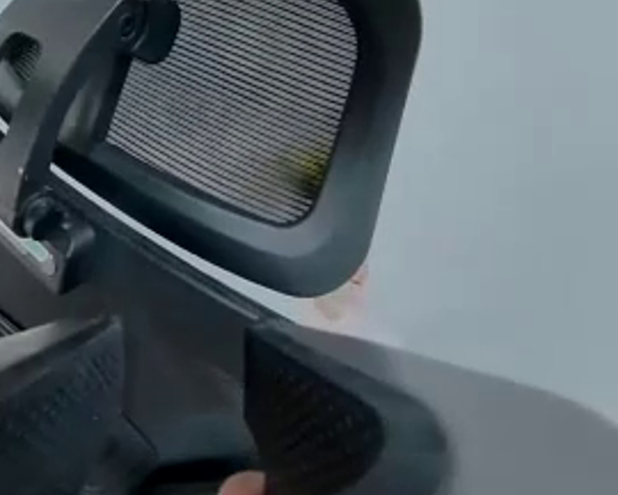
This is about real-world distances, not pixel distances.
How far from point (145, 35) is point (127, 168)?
6.9cm

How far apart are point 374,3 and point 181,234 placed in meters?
0.138

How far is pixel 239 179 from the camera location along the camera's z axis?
17.0 centimetres

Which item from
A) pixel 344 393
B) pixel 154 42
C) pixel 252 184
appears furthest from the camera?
pixel 252 184

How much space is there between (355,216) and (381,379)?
11.3 cm

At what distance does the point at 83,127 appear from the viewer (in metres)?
0.139

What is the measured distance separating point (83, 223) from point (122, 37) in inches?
3.40

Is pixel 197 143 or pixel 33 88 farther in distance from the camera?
pixel 197 143

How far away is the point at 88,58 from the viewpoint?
0.094 meters

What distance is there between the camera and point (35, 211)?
0.359 feet

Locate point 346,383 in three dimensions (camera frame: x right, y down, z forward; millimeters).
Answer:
(10, 32, 86)

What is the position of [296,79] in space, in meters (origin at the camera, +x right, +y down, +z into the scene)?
(-0.002, -0.076, 0.149)

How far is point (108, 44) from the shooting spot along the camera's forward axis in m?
0.099

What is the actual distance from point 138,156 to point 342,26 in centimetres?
12.1

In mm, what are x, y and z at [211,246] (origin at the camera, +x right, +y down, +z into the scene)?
(-47, 1, 169)

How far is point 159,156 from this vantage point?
6.38 inches

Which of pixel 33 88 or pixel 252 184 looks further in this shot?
pixel 252 184

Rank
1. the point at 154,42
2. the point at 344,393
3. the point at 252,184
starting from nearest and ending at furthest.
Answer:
the point at 344,393 → the point at 154,42 → the point at 252,184

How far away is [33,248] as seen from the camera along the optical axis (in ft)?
0.408

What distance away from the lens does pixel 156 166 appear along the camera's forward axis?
0.532 ft

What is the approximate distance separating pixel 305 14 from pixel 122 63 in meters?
0.089

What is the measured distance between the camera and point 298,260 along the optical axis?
18.0 centimetres

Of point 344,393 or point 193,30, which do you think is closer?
point 344,393
